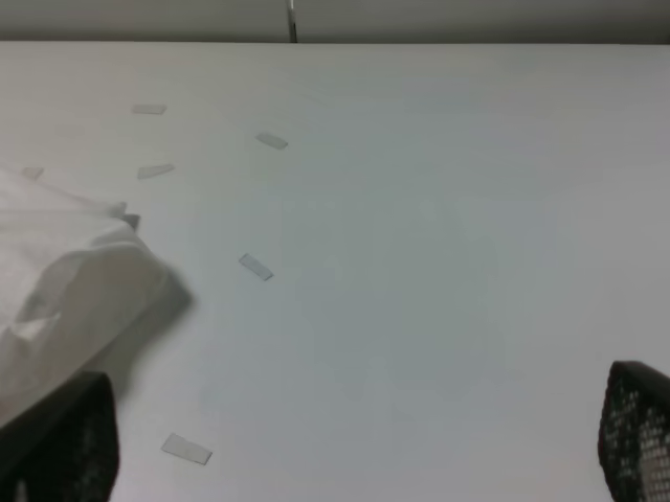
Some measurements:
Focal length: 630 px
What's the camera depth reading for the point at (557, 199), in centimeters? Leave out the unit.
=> 48.9
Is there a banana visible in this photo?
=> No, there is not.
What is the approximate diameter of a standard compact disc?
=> A standard compact disc is approximately 12 centimetres in diameter.
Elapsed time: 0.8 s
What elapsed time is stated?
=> The stated elapsed time is 0.8 s.
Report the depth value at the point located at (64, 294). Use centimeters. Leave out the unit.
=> 35.8
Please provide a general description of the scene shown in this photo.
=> The photo shows a pale, smooth surface with several small, flat, greyish rectangular pieces scattered over its left side. A crumpled white item that resembles fabric lies at the left edge. Dark, textured gripper tips are visible in the two lower corners.
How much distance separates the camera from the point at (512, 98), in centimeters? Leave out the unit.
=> 58.5
